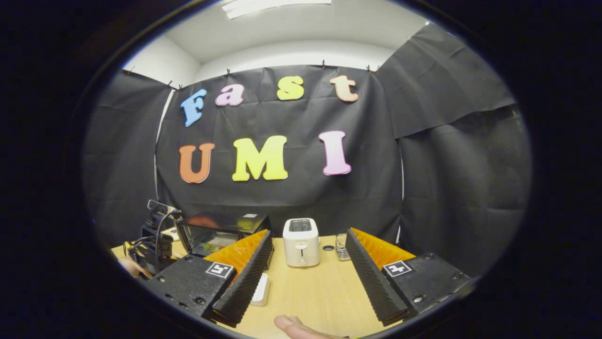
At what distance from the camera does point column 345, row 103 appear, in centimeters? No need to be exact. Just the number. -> 91
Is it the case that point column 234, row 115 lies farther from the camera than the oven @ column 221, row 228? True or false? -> true
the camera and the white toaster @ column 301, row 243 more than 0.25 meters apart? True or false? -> true
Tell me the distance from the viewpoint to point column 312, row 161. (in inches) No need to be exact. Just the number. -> 35
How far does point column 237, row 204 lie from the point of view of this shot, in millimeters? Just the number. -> 877
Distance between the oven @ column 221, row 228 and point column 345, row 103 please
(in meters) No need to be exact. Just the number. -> 1.06
